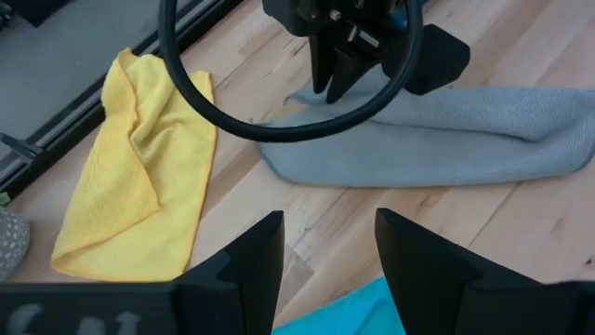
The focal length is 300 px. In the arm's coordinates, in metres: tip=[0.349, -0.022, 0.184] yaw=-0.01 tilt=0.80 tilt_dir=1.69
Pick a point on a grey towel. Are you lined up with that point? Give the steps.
Grey towel: at (480, 135)
Going straight down, the gripper lands at: (340, 279)
Error right in the image ≈ 0.151 m
Error up in the image ≈ 0.135 m
Image right, in the arm's axes = (cos(yaw), sin(yaw)) = (cos(-0.01), sin(-0.01)) = (1.000, -0.010)
Image up, in the arm's axes = (-sin(yaw), cos(yaw)) = (0.010, 1.000)
Move = error right · image right + error up · image up = 0.151 · (1.000, -0.010) + 0.135 · (0.010, 1.000) = (0.152, 0.133) m
Target = tip + move = (0.349, -0.022) + (0.152, 0.133) = (0.501, 0.111) m
Length of the move = √(0.152² + 0.133²) = 0.202 m
Lined up (within 0.02 m)? 0.202 ≥ 0.02, so no
